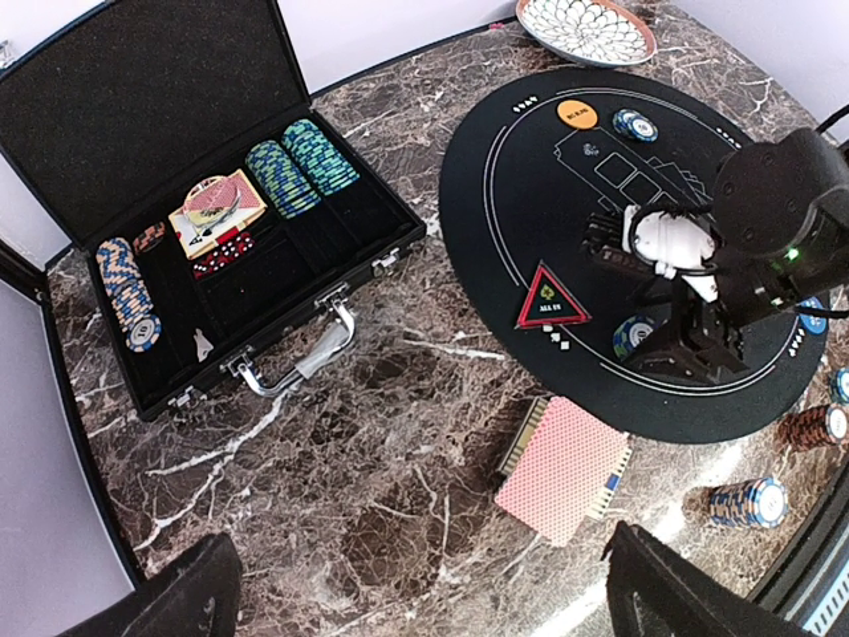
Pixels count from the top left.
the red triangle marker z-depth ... 384 mm
